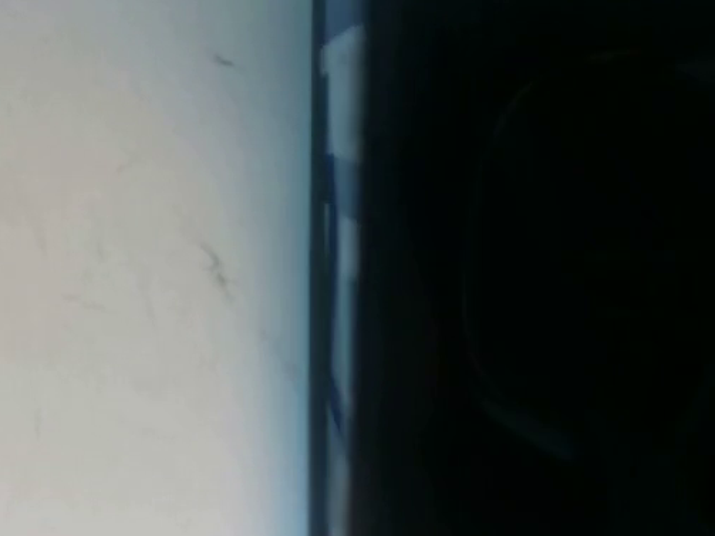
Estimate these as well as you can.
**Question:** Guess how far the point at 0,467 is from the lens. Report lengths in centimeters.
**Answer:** 14.5 centimeters

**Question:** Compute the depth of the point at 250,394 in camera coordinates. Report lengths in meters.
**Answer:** 0.144 meters

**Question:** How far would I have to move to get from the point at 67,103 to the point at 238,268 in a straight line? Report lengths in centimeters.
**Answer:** 3.6 centimeters

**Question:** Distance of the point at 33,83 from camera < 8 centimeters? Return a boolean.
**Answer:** false

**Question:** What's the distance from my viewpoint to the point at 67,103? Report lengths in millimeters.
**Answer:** 138 millimeters

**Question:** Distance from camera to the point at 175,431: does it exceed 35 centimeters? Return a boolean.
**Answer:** false

